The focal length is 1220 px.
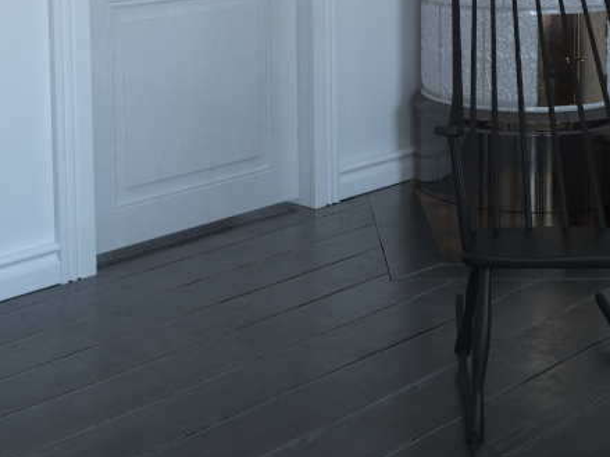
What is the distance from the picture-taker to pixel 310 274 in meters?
3.61

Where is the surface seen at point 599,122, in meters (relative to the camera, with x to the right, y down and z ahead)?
(0.99, -0.35, 4.16)

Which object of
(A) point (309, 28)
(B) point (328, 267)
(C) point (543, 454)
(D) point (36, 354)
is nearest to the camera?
(C) point (543, 454)

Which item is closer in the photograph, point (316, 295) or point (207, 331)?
point (207, 331)

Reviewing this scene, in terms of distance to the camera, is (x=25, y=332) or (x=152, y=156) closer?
(x=25, y=332)

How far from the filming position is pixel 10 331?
3.19 metres

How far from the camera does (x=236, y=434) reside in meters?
2.67

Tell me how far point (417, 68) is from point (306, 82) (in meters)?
0.59

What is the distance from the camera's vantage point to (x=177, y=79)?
378cm

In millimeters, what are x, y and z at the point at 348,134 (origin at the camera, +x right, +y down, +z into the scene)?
(152, -329, 4340)

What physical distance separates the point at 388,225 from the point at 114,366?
1.33 meters

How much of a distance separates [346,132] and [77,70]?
48.2 inches

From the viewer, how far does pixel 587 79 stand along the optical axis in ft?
13.6

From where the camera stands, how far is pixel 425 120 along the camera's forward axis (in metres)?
4.35

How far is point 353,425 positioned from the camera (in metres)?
2.70

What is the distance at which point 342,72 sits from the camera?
426 centimetres

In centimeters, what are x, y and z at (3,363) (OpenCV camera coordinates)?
(-72, 31, 300)

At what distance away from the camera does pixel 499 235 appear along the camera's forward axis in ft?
9.16

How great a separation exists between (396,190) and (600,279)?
1.06 m

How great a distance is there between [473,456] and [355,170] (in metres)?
2.00

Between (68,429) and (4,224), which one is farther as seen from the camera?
(4,224)

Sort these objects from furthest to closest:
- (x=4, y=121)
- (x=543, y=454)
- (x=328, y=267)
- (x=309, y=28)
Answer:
(x=309, y=28)
(x=328, y=267)
(x=4, y=121)
(x=543, y=454)

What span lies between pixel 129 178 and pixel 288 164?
0.69 m
